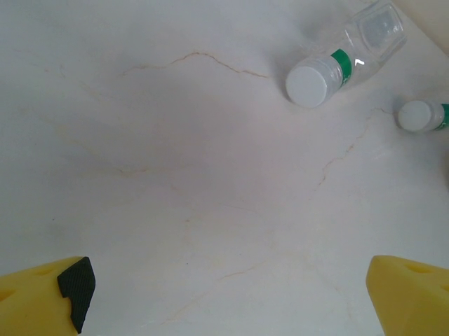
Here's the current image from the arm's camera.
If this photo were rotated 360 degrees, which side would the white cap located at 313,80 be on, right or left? right
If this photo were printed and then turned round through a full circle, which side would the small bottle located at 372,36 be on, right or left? right
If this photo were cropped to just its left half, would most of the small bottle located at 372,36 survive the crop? no
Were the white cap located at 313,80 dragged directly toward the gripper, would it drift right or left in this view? left
